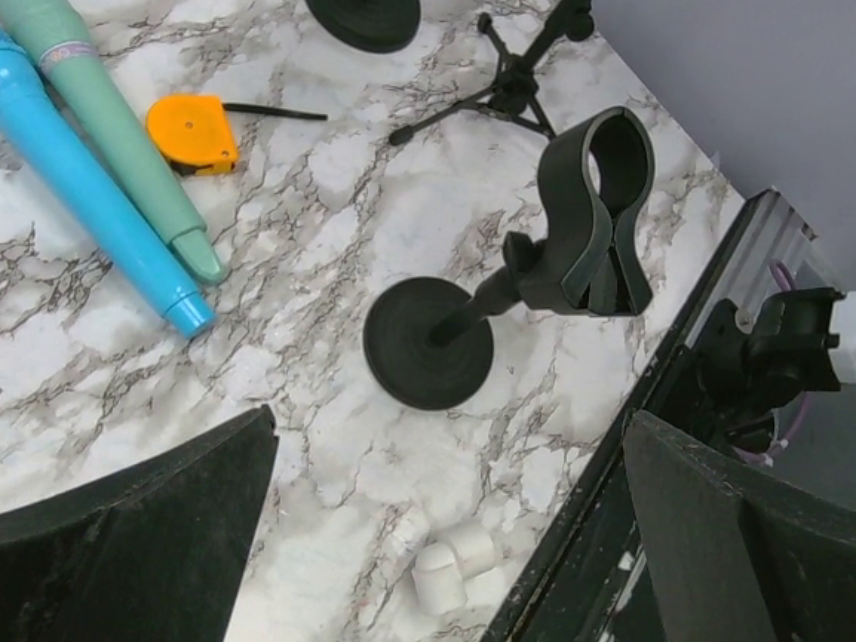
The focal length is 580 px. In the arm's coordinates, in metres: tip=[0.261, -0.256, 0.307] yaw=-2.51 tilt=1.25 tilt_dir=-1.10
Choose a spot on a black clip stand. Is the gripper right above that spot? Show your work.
Black clip stand: at (509, 97)
Where the gripper would land: (282, 507)
Error right in the image: about 0.150 m
Error up in the image: about 0.354 m
Image right, in the arm's axes = (cos(yaw), sin(yaw)) = (cos(-2.51), sin(-2.51)) = (-0.807, -0.590)
Image up, in the arm's axes = (-sin(yaw), cos(yaw)) = (0.590, -0.807)
Move = error right * image right + error up * image up = 0.150 * (-0.807, -0.590) + 0.354 * (0.590, -0.807) = (0.088, -0.374) m
Goal = tip + move = (0.261, -0.256) + (0.088, -0.374) = (0.349, -0.630) m
Distance to move = sqrt(0.088^2 + (-0.374)^2) = 0.384 m
Lined up (within 0.02 m)? 0.384 >= 0.02, so no
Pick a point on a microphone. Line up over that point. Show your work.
Microphone: at (28, 119)
Where the gripper would land: (282, 507)
Error right in the image: about -0.180 m
Error up in the image: about 0.222 m
Image right, in the arm's axes = (cos(yaw), sin(yaw)) = (cos(-2.51), sin(-2.51)) = (-0.807, -0.590)
Image up, in the arm's axes = (-sin(yaw), cos(yaw)) = (0.590, -0.807)
Move = error right * image right + error up * image up = -0.180 * (-0.807, -0.590) + 0.222 * (0.590, -0.807) = (0.276, -0.073) m
Goal = tip + move = (0.261, -0.256) + (0.276, -0.073) = (0.537, -0.329) m
Distance to move = sqrt(0.276^2 + (-0.073)^2) = 0.285 m
Lined up before the move (within 0.02 m)? 0.285 >= 0.02, so no
